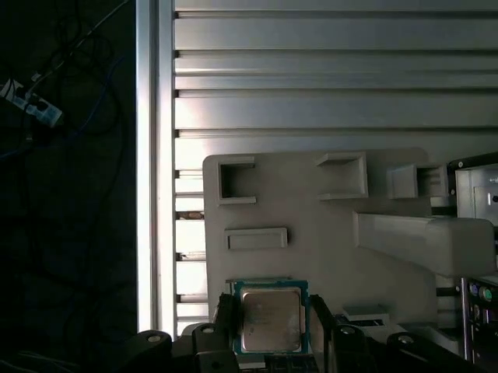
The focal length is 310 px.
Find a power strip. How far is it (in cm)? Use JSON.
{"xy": [31, 109], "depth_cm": 108.4}
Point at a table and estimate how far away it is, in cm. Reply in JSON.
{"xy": [312, 71], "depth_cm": 30.6}
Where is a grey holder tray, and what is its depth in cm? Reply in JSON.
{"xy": [326, 225], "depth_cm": 29.2}
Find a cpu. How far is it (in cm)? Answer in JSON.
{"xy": [270, 318], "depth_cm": 15.1}
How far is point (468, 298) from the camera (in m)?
0.281
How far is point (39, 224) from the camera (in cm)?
110.5
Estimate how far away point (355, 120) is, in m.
0.305
